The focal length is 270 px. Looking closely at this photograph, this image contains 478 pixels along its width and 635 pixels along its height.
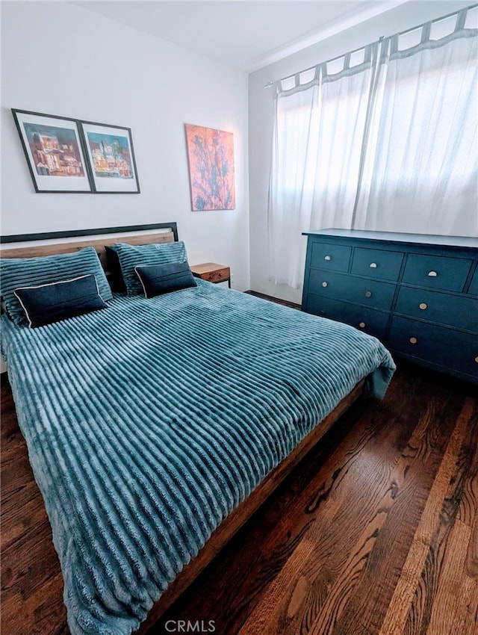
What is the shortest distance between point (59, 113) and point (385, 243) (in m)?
2.59

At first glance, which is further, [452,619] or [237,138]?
[237,138]

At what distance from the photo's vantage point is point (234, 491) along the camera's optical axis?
0.84m

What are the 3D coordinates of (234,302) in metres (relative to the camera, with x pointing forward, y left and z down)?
(2.05, 0.03, -0.11)

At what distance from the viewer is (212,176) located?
10.0ft

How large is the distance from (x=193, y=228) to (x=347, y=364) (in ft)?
7.81

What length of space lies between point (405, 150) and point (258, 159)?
5.45ft

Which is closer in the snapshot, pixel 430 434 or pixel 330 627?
pixel 330 627

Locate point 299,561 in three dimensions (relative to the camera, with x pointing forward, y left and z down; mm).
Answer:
(1046, -233, 932)

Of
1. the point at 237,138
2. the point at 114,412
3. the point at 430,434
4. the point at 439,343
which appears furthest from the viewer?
the point at 237,138

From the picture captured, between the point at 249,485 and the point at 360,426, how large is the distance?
105 centimetres

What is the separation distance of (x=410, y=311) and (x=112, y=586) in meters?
2.18

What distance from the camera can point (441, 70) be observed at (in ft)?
6.19

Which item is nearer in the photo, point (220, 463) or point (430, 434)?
point (220, 463)

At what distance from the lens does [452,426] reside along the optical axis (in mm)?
1642

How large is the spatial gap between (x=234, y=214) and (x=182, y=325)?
220cm

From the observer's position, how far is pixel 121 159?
7.85 feet

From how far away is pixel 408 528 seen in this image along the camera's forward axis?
3.76ft

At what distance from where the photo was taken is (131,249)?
235 centimetres

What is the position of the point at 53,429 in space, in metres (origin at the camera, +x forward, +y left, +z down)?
(0.93, 0.63, 0.38)

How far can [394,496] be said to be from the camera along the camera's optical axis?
127cm

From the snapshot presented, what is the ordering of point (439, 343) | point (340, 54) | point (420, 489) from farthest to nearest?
point (340, 54) > point (439, 343) > point (420, 489)

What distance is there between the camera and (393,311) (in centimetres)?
210
